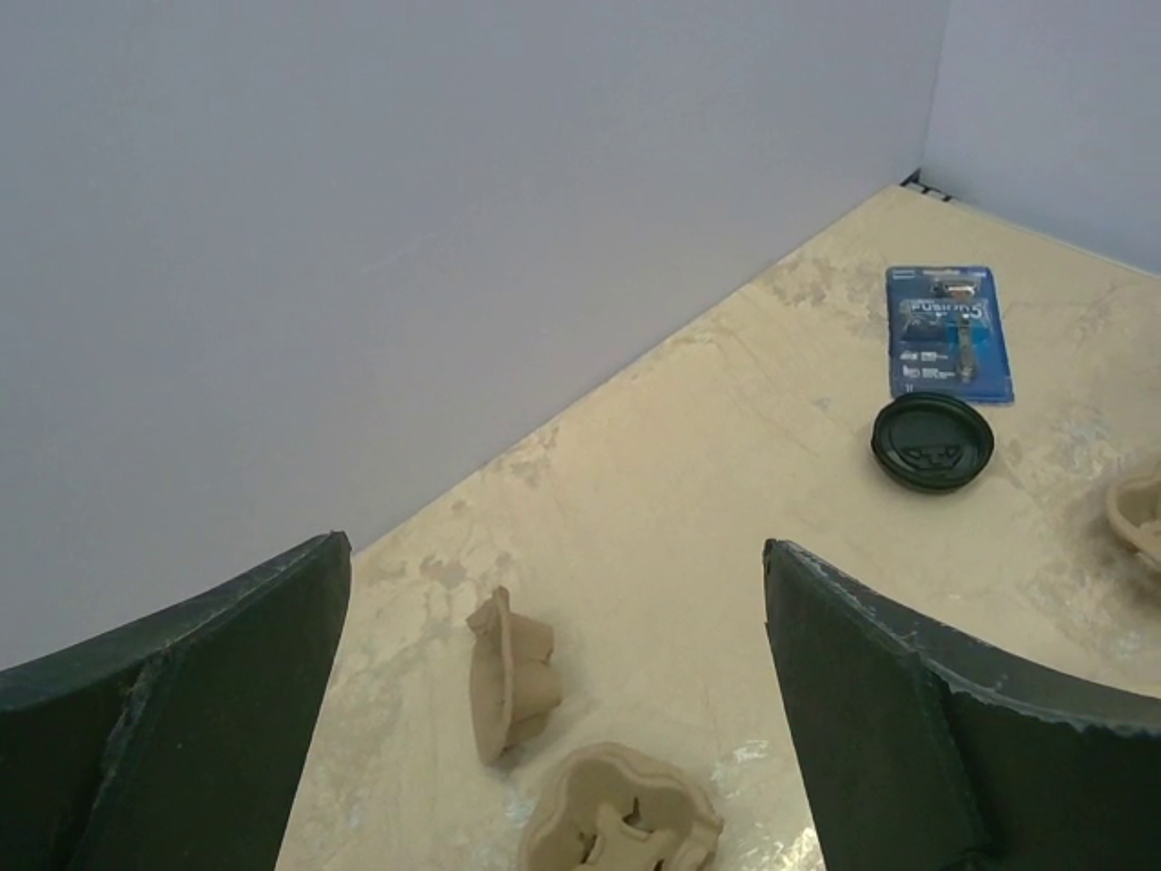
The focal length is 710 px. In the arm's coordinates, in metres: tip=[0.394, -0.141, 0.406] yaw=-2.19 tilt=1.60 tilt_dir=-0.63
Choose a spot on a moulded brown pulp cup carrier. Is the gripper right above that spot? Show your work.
Moulded brown pulp cup carrier: at (514, 685)
Going straight down, the gripper lands: below the image
Error right in the image ≈ -0.107 m
Error up in the image ≈ 0.117 m
Image right, in the arm's axes = (cos(yaw), sin(yaw)) = (cos(-2.19), sin(-2.19)) = (-0.580, -0.814)
Image up, in the arm's axes = (-sin(yaw), cos(yaw)) = (0.814, -0.580)
Move = error right × image right + error up × image up = -0.107 × (-0.580, -0.814) + 0.117 × (0.814, -0.580) = (0.157, 0.019) m
Goal = tip + move = (0.394, -0.141) + (0.157, 0.019) = (0.551, -0.122) m
Length of the move = √(0.157² + 0.019²) = 0.158 m
Lined up (within 0.02 m)? 0.158 ≥ 0.02, so no
